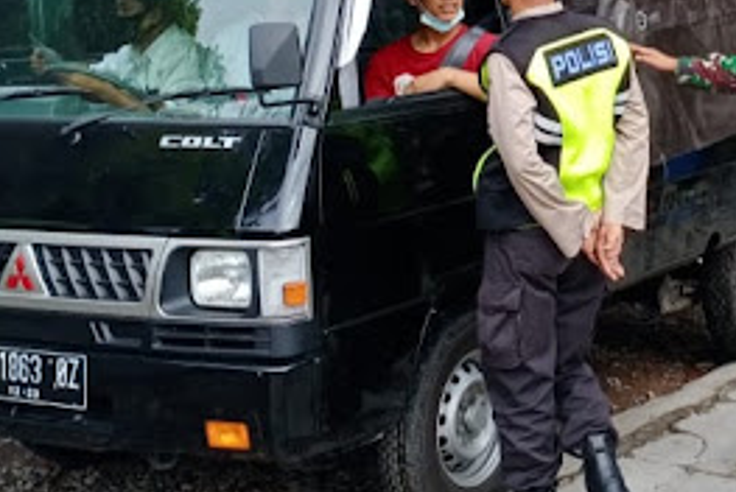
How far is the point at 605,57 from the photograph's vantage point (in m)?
4.51

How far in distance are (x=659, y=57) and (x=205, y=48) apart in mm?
1518

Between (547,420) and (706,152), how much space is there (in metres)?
1.96

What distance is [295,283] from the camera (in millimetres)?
4186

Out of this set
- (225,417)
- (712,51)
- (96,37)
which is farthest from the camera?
(712,51)

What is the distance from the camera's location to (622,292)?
20.6ft

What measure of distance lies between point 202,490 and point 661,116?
6.89 ft

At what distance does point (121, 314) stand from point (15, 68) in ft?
3.75

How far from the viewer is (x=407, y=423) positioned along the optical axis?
15.2 feet

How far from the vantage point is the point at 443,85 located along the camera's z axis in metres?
4.83

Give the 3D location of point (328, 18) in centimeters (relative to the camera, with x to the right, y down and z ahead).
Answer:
(-11, -67, 464)

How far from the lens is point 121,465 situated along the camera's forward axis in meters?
5.73

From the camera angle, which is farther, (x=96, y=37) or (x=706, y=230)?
(x=706, y=230)

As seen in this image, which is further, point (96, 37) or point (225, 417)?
point (96, 37)

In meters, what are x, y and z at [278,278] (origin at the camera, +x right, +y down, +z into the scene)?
(-0.23, 0.08, 4.17)

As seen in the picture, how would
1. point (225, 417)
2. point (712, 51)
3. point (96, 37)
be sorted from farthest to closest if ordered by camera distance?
point (712, 51), point (96, 37), point (225, 417)

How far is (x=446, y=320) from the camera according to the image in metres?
4.76

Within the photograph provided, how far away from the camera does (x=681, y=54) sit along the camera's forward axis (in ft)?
19.5

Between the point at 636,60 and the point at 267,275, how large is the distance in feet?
5.98

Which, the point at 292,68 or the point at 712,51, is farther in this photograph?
the point at 712,51

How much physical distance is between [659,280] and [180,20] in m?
2.41

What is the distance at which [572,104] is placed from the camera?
444 cm

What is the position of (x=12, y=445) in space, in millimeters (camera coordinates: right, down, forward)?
(-1310, 739, 6054)
